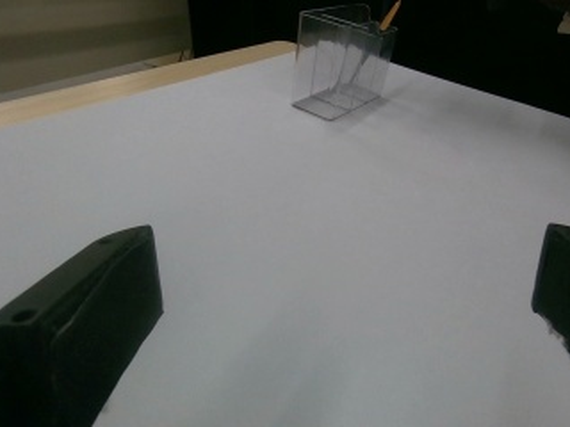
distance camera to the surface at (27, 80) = 1.38 m
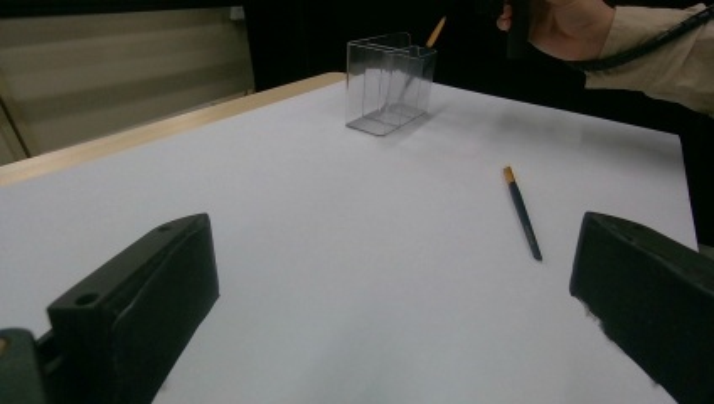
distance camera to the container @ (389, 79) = 0.41 m
